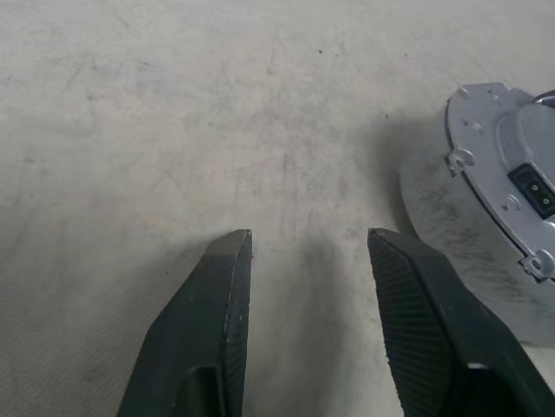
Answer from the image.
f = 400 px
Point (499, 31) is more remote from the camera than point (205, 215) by 16.6 cm.
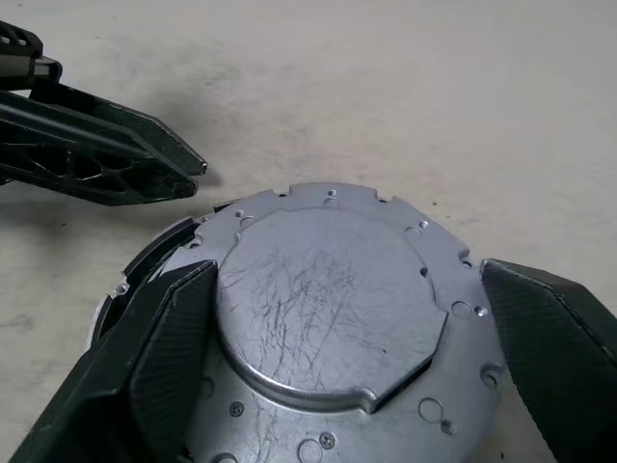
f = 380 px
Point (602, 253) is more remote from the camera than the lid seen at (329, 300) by 4.3 cm.
